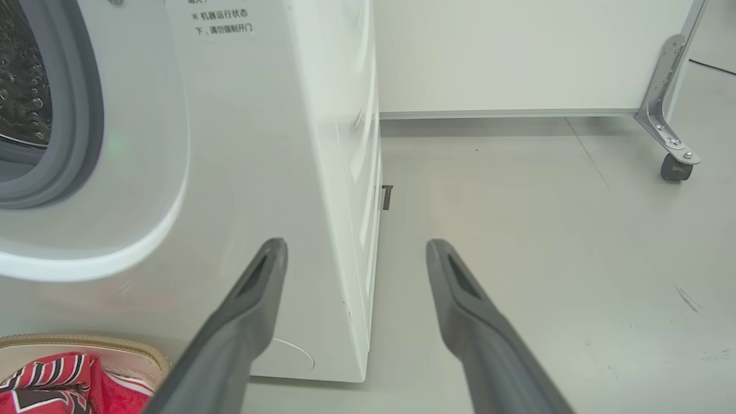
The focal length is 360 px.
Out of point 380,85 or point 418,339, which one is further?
point 380,85

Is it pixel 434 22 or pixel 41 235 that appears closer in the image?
pixel 41 235

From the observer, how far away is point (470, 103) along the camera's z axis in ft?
2.682

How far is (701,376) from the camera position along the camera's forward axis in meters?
0.423

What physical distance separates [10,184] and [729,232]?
3.064 feet

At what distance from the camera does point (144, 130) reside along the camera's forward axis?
0.216 metres

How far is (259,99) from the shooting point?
180mm

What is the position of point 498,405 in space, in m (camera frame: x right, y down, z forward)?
(0.023, 0.035, 0.063)

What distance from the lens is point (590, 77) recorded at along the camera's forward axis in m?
0.763

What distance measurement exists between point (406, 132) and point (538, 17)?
0.357 m

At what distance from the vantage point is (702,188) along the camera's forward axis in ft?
2.235

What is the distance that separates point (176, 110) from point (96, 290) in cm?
22.8

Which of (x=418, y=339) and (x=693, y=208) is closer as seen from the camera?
(x=418, y=339)

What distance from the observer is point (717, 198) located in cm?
65.6

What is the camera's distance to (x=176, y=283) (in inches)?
11.57

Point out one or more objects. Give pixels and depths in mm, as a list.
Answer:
- caster (676, 171): 695 mm

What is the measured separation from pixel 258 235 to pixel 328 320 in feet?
0.388

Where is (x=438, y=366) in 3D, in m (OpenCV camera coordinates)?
(0.087, 0.199, 0.447)
